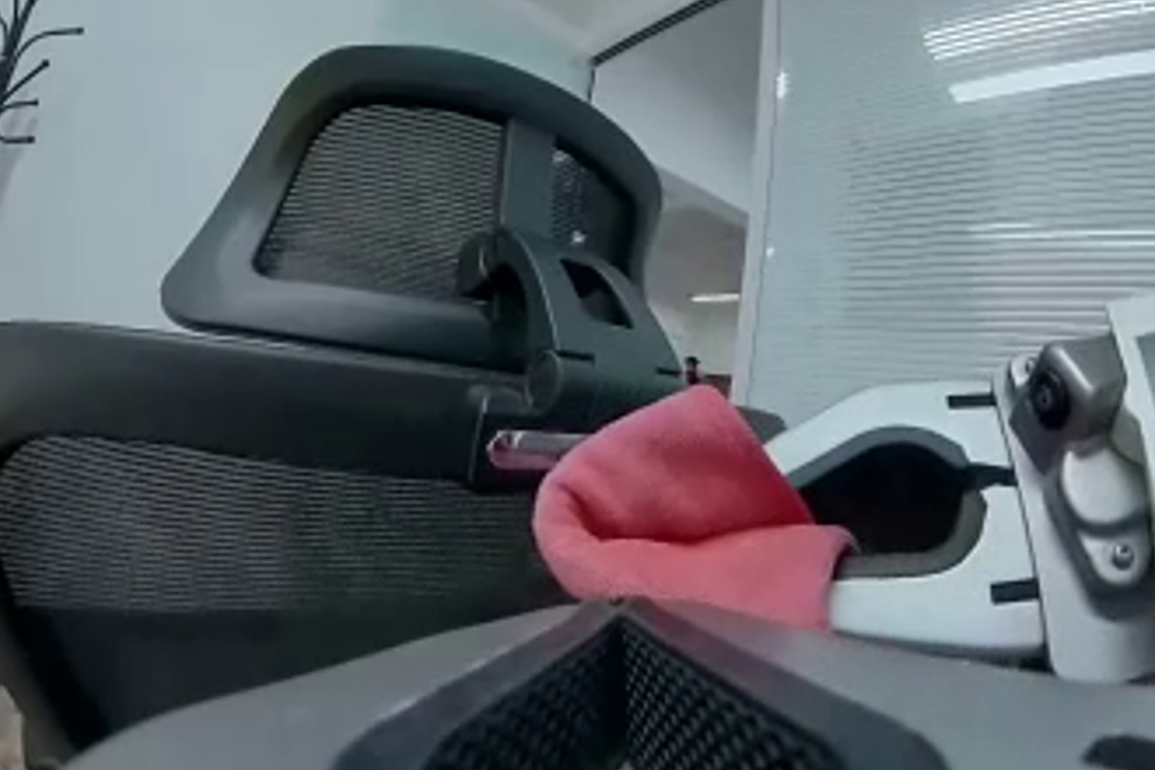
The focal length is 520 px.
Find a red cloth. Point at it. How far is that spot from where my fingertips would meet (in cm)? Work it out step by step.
Where the fingertips would meet: pixel (638, 566), depth ~ 11.0 cm
Red cloth: pixel (673, 505), depth ~ 13.8 cm
Forward = object depth - fingertip depth = 13.8 - 11.0 = 2.8 cm
Right of the fingertips ~ 1.1 cm
Down from the fingertips ~ -0.4 cm
Distance = sqrt(forward**2 + right**2 + down**2) = sqrt(2.8**2 + 1.1**2 + (-0.4)**2) = 3.0 cm
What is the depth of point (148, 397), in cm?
14.5
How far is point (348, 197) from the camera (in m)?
0.28
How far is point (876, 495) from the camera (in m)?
0.17
